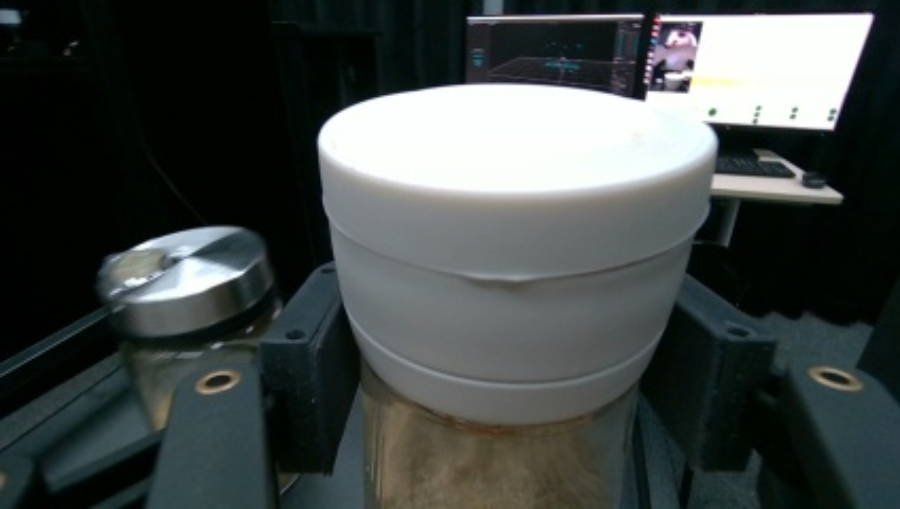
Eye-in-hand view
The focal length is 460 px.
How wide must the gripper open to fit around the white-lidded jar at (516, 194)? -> 49 millimeters.
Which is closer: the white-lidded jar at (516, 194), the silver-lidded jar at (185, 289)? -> The white-lidded jar.
